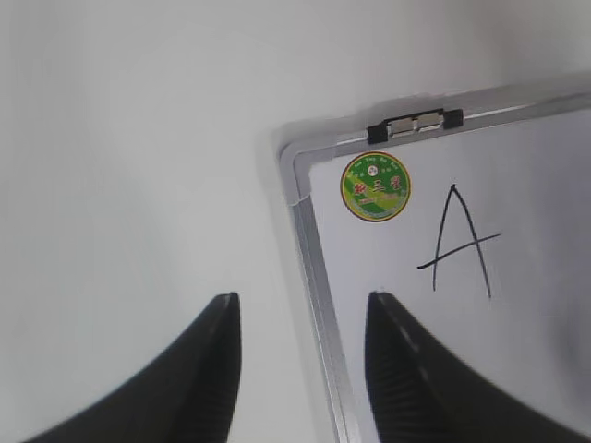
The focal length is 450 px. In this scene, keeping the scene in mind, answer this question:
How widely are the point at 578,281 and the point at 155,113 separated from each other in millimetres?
355

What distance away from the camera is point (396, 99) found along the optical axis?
36.3 centimetres

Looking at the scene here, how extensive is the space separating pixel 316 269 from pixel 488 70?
0.213m

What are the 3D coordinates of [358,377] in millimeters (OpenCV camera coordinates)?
(48, 129, 344)

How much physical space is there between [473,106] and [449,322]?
0.171 metres

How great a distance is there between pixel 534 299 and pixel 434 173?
0.125 metres

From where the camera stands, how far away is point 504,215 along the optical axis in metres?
0.360

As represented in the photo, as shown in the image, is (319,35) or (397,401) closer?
(397,401)

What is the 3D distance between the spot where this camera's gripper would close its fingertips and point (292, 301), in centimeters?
23.0

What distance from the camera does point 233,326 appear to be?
4.10 inches

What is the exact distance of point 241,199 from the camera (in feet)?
1.152

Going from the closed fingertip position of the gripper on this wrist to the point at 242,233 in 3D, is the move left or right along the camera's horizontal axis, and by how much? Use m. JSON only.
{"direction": "left", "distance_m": 0.044}

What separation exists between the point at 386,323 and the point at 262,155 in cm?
26.7

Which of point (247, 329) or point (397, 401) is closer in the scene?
point (397, 401)

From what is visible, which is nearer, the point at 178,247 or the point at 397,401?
the point at 397,401

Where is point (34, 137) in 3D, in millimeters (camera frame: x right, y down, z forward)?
(-195, -51, 343)

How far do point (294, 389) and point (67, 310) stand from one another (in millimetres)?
177

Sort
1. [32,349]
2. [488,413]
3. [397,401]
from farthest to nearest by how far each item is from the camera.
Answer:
[32,349] > [397,401] > [488,413]

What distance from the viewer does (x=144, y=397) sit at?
72 millimetres

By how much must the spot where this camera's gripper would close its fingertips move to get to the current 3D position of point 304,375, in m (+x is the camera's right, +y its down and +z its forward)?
(0.004, 0.092, 0.224)

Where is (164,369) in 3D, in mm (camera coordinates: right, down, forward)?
(-23, 29, 81)

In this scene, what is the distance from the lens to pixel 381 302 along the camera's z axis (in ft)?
0.357

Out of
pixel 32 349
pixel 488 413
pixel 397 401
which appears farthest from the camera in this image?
pixel 32 349

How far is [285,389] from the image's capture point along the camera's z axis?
1.122ft

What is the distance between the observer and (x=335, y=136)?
355mm

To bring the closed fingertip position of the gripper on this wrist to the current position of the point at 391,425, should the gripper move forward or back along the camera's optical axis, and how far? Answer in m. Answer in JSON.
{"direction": "back", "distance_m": 0.025}

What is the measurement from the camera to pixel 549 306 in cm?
35.8
